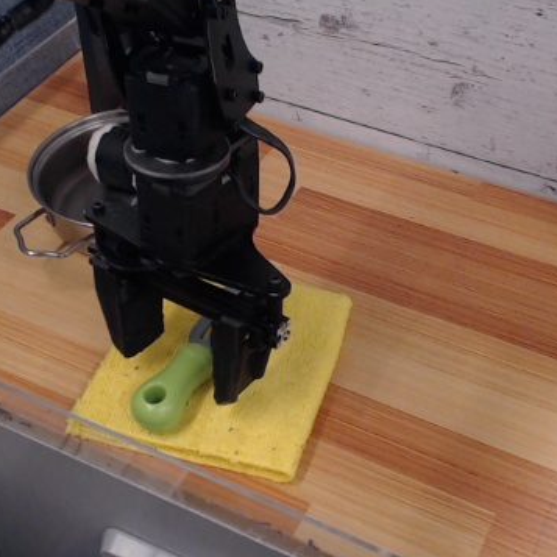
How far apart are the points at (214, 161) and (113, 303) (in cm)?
9.4
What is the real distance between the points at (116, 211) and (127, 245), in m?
0.01
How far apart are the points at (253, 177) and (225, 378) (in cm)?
8.4
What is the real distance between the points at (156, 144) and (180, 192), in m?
0.02
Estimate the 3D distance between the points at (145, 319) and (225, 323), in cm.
7.0
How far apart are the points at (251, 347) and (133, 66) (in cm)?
11.9
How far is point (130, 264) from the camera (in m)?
0.41
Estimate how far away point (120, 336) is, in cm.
42.1
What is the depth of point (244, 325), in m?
0.37
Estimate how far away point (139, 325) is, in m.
0.43
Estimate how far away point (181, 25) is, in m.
0.30
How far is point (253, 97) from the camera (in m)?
0.37
